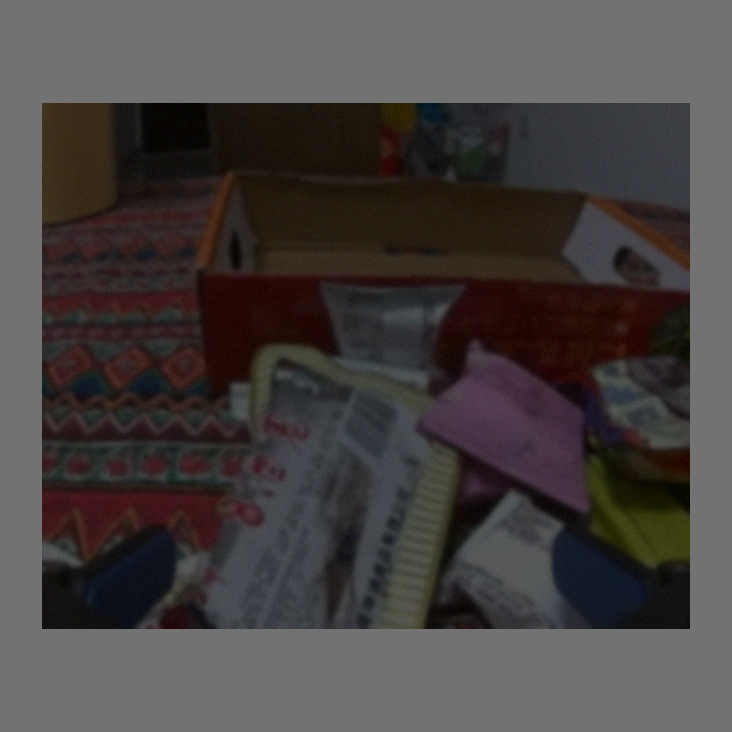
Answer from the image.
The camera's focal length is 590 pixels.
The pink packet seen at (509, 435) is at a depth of 233 mm.
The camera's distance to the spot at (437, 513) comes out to 209 mm.
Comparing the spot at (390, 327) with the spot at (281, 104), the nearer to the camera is the spot at (390, 327).
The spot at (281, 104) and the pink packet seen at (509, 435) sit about 1115 mm from each other.
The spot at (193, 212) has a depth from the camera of 594 mm.
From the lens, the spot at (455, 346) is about 311 mm away.
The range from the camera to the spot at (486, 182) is 2157 mm.
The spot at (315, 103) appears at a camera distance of 1183 mm.
